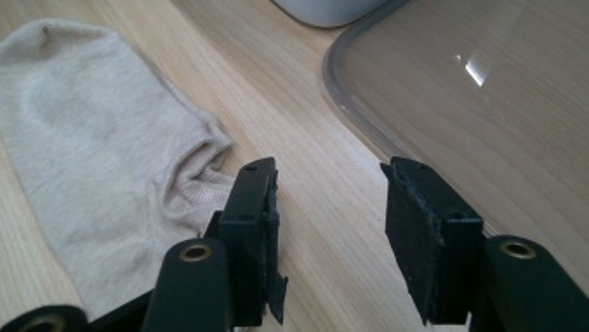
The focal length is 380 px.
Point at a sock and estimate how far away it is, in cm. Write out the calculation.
Pixel: (98, 153)
Edges: (25, 190), (190, 101)
Span in the image = sqrt((190 - 25)^2 + (190 - 101)^2) = 187 px
Actual span: about 8.5 cm
Depth = focal length * actual span / span in the image = 380 * 8.5 / 187 = 17.3 cm
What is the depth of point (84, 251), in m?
0.162
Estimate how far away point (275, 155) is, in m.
0.182
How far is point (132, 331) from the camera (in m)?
0.067
